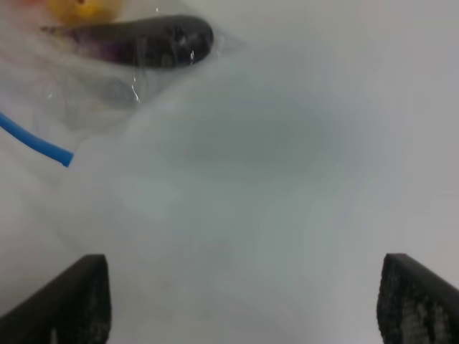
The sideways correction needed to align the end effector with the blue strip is 12 centimeters to the left.
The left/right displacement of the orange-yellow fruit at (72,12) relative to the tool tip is 17 centimeters to the left.
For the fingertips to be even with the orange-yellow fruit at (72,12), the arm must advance 39 centimeters.
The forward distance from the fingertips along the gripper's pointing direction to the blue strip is 18 centimeters.
